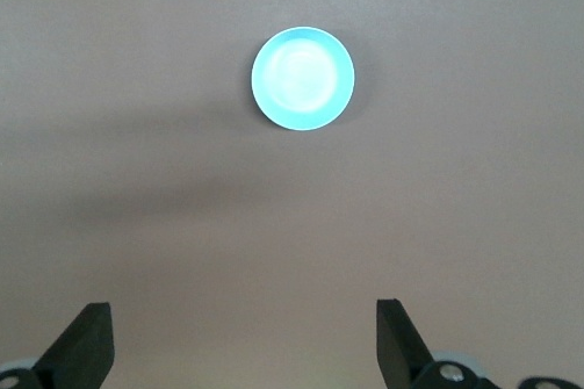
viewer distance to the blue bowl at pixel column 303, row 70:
55.1 centimeters
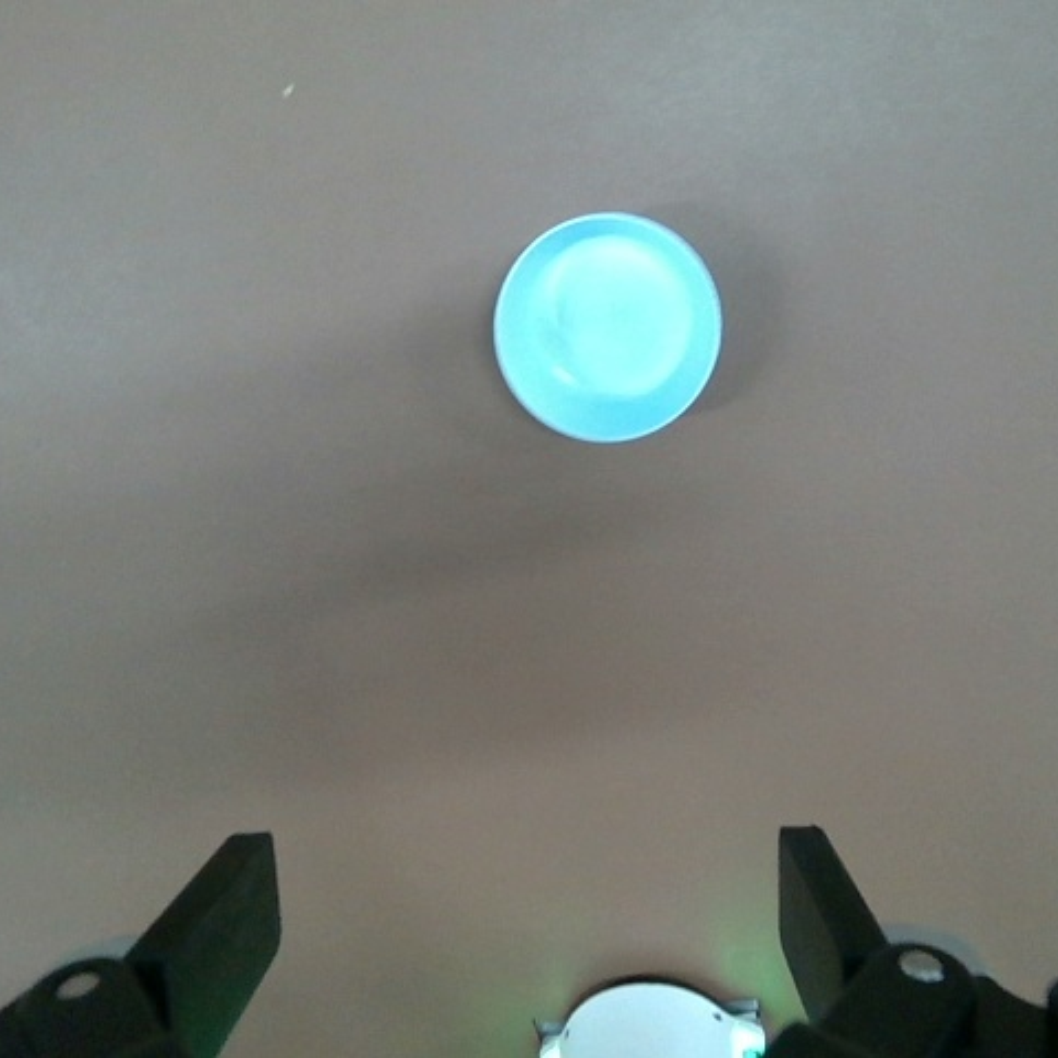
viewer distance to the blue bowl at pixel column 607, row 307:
48.2 centimeters
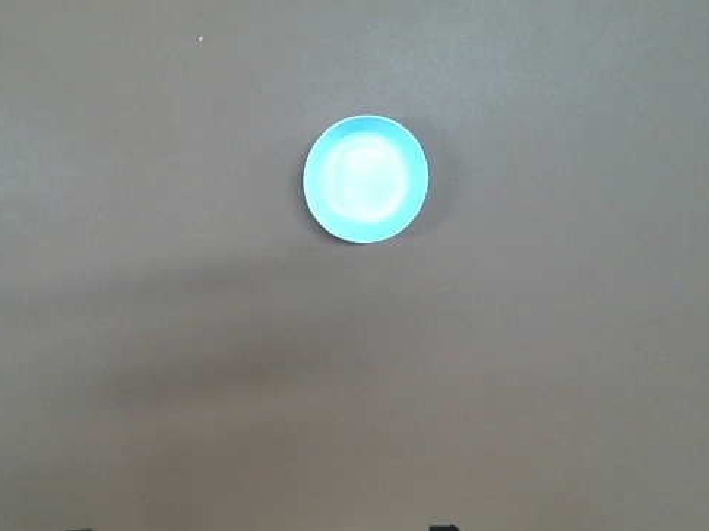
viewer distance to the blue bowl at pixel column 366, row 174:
57.4 centimeters
